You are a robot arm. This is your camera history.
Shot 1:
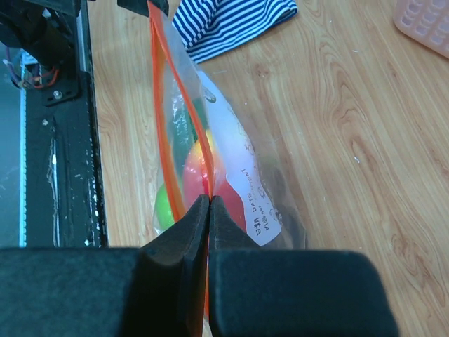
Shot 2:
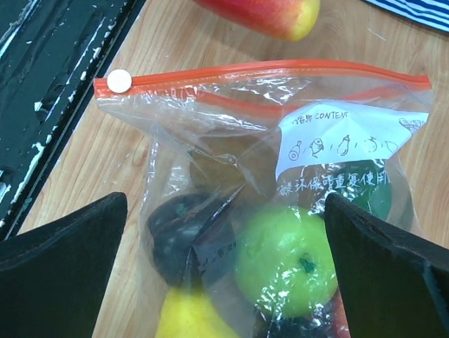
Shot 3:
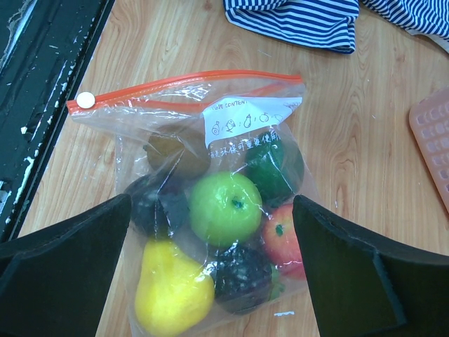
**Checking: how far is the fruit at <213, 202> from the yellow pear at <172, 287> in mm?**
Estimated: 82 mm.

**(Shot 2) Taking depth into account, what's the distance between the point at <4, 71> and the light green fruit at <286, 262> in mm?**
The distance is about 259 mm.

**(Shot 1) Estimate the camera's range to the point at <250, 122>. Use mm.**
About 391 mm from the camera.

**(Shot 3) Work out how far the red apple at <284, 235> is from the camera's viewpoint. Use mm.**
I'd estimate 273 mm.

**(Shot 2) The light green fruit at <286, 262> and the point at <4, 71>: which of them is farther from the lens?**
The point at <4, 71> lies farther out.

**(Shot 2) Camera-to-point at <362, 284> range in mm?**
About 106 mm.

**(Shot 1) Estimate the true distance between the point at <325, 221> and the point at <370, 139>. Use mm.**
About 124 mm, straight-line.

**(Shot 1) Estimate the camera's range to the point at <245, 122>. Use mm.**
391 mm or so.

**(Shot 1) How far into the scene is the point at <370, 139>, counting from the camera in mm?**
Around 354 mm.

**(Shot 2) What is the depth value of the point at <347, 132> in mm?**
Close to 215 mm.

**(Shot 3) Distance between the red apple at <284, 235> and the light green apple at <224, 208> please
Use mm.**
My estimate is 69 mm.

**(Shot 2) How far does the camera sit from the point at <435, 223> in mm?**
Looks like 311 mm.

